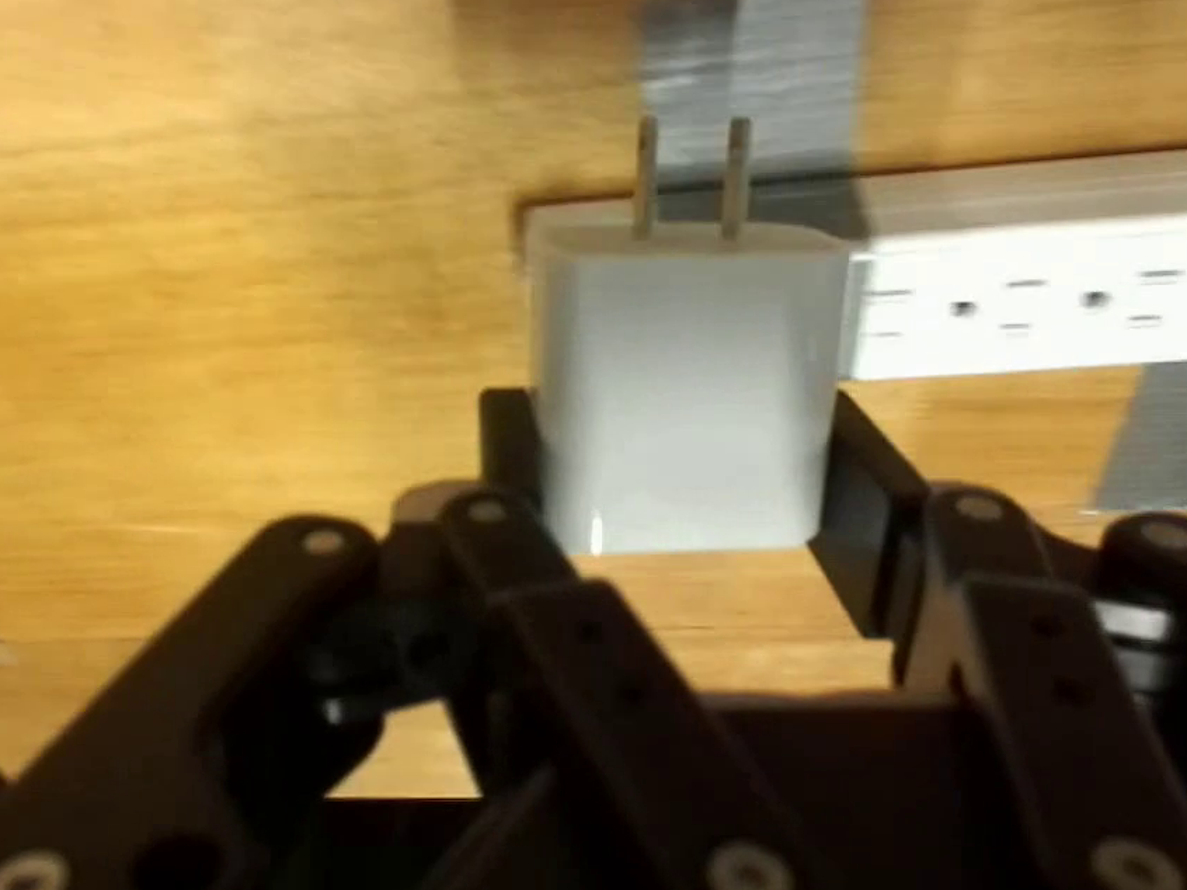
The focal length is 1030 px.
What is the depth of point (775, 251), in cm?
13.7
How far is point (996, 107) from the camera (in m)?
0.229
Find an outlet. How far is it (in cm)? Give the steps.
Location: (1072, 263)
Endpoints: (1064, 161), (1079, 367)
Span in the image = sqrt((1079 - 1064)^2 + (367 - 161)^2) = 207 px
Physical span: about 4.8 cm
Depth = focal length * physical span / span in the image = 1030 * 4.8 / 207 = 23.9 cm
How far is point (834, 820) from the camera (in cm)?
8.1
